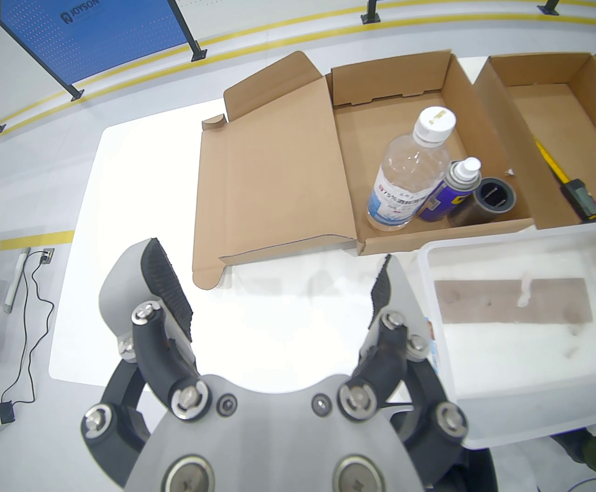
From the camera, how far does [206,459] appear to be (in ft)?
0.161

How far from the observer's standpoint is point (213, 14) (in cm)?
160.2

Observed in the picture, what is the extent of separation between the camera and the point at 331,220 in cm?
30.8

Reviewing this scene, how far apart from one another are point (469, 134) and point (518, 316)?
0.926ft

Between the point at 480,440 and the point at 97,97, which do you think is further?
the point at 97,97

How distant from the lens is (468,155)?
34.9 cm

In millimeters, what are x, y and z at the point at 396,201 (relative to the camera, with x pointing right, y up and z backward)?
(135, 56, -261)

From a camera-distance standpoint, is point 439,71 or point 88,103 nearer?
point 439,71

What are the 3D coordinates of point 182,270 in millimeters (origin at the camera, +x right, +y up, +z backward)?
(-176, -38, -392)

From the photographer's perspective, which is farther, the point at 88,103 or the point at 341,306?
the point at 88,103

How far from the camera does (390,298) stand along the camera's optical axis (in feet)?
0.318

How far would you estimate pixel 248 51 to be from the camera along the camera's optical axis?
1.765 metres

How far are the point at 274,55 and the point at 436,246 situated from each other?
83.41 inches

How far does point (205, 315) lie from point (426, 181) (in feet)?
1.172

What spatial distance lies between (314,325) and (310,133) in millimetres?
301

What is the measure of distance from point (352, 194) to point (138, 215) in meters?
0.420

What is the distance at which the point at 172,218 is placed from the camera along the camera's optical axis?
0.429 metres

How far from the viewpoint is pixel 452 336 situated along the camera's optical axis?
289mm

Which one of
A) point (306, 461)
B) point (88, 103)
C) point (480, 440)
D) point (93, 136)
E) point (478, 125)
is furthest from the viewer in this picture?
point (88, 103)

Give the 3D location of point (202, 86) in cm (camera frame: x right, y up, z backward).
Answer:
(-63.4, 129.8, -172.6)

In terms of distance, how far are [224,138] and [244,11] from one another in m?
1.986

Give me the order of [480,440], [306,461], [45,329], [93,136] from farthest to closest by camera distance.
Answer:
[93,136]
[45,329]
[480,440]
[306,461]

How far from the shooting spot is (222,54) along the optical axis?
1.824 m
